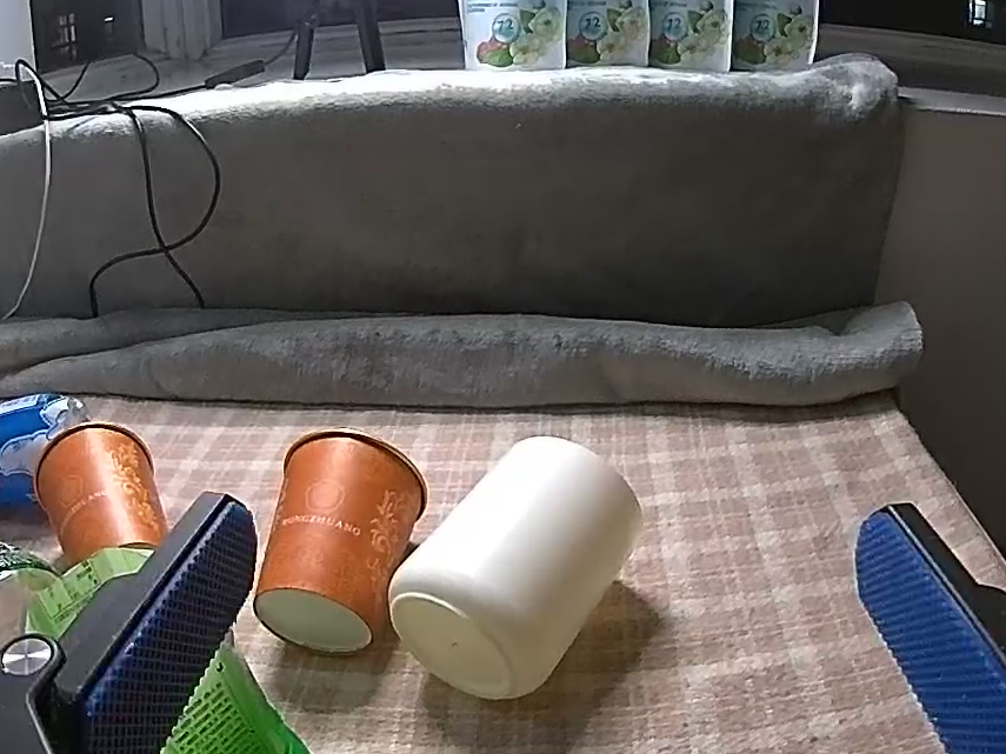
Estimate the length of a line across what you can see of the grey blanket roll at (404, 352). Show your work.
Actual size ≈ 6.0 cm
Edge pixels: (404, 315), (405, 408)
Size in pixels = √((405 − 404)² + (408 − 315)²) = 93 px
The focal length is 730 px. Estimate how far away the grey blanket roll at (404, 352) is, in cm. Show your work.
Depth = focal length × actual size / size in pixels = 730 × 6.0 / 93 = 47.1 cm
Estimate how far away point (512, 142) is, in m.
0.444
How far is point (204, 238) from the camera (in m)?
0.466
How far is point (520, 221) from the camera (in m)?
0.464
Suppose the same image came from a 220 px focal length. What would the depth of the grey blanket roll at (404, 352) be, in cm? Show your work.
Depth = focal length × actual size / size in pixels = 220 × 6.0 / 93 = 14.2 cm
